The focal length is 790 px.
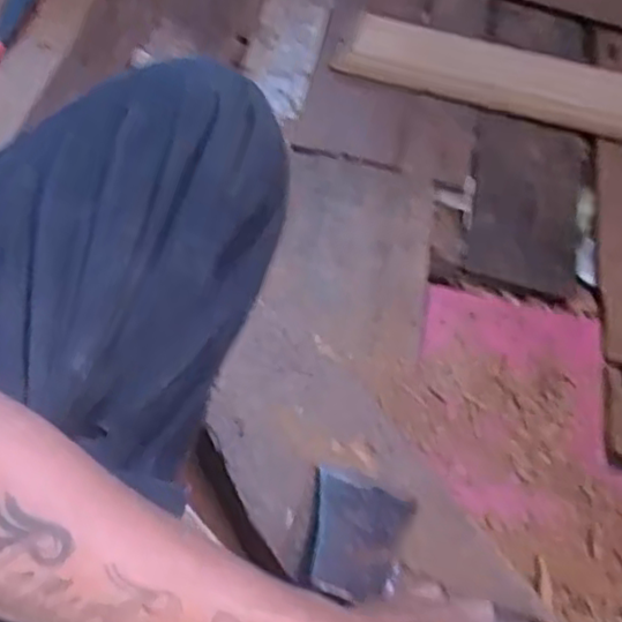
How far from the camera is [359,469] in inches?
24.90

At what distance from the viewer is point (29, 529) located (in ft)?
1.111

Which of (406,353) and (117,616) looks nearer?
(117,616)

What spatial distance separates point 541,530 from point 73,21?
27.35 inches

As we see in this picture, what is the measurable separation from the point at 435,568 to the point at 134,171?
360mm

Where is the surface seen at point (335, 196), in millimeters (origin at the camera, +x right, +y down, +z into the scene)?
(27, -127, 870)

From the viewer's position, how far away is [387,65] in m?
1.006

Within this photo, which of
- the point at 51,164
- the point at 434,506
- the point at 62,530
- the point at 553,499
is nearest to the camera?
the point at 62,530

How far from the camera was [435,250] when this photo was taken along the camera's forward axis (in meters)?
0.880

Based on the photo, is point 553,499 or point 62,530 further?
point 553,499

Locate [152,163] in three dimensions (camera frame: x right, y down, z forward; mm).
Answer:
(-87, -81, 424)

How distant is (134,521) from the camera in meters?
0.370

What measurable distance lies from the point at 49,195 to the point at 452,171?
2.087ft

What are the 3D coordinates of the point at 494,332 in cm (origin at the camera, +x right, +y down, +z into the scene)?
(18.6, 2.2, 81.2)

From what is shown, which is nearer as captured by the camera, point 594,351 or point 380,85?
point 594,351

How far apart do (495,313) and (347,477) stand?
0.982 feet

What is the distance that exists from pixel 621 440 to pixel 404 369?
21.2 cm

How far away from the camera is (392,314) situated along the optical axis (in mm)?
801

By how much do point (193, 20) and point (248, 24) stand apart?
8.5 cm

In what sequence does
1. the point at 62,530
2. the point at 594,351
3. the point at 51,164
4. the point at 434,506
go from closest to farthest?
the point at 62,530 → the point at 51,164 → the point at 434,506 → the point at 594,351

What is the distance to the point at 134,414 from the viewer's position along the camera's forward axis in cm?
45.6

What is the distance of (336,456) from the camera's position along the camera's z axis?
2.074ft

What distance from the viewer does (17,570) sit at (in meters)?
0.339
